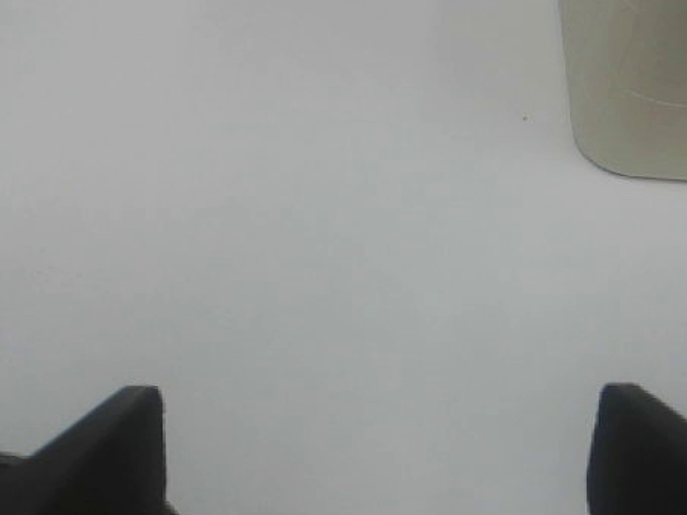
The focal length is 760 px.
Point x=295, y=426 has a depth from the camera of 339 mm.
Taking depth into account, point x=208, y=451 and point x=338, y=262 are 111 mm apart.
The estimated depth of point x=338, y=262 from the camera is 384 mm.
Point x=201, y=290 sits 377 mm from the camera.
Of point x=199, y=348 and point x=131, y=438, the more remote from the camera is point x=199, y=348.
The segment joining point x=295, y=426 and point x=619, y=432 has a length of 244 mm.
